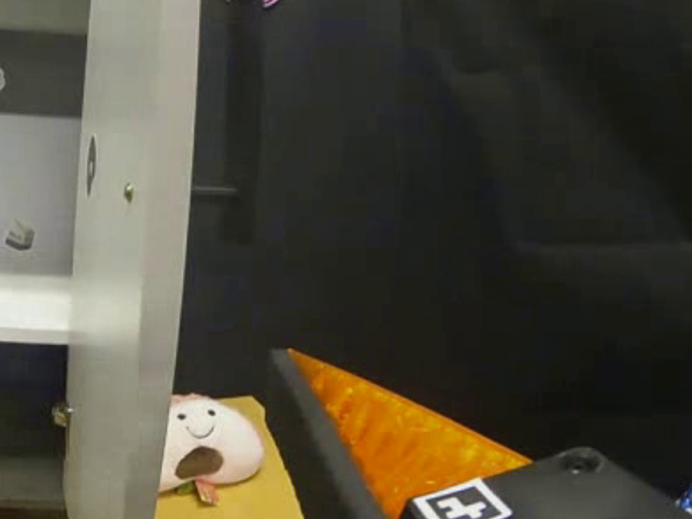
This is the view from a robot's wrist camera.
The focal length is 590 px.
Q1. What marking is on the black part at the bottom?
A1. It has a square black-and-white marker printed on it.

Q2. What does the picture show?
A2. A gripper with an orange finger is in front of a dark backdrop, with an open light-coloured cabinet and a smiling plush toy on the left.

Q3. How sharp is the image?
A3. Slightly soft and grainy.

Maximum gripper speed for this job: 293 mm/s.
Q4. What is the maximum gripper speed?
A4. 293 mm/s

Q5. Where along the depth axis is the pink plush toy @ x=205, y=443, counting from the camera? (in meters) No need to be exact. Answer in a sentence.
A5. The distance from the camera to the pink plush toy @ x=205, y=443 is 0.66 meters.

